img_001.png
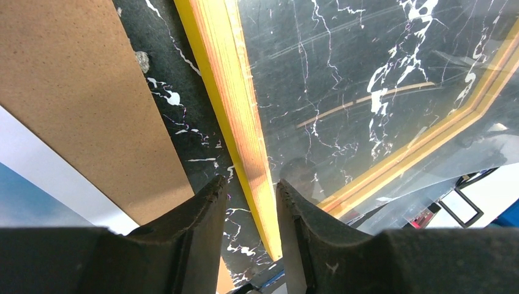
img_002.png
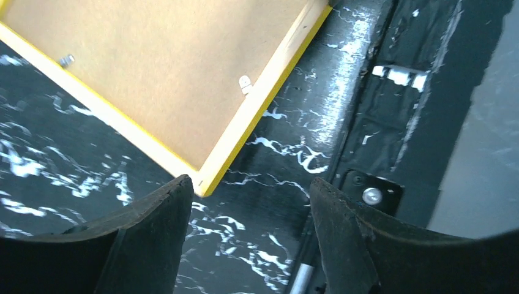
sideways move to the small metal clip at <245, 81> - left: 0.6 cm
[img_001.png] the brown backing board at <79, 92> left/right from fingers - left: 5.8 cm
